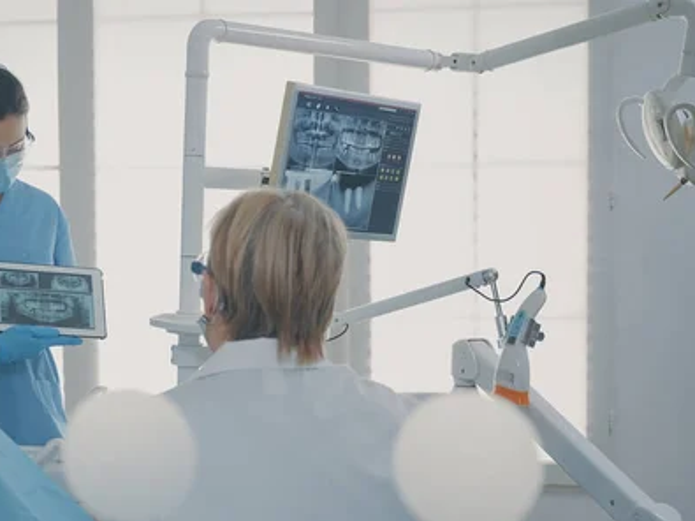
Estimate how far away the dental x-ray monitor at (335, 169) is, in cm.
205.3
